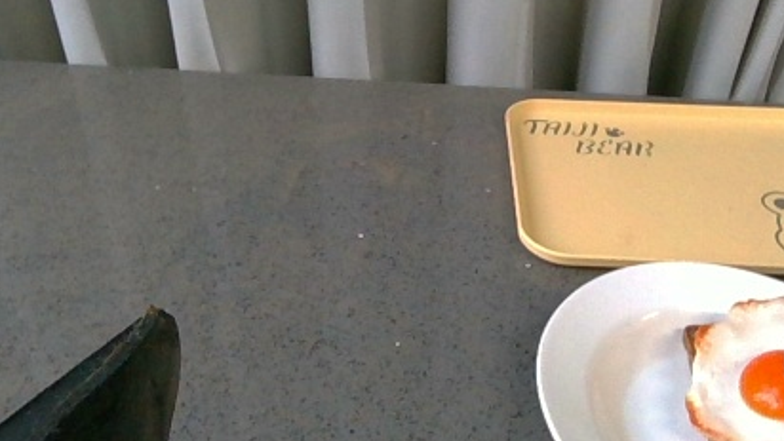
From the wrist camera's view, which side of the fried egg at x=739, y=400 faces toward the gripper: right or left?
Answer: left
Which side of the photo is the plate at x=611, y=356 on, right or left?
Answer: right
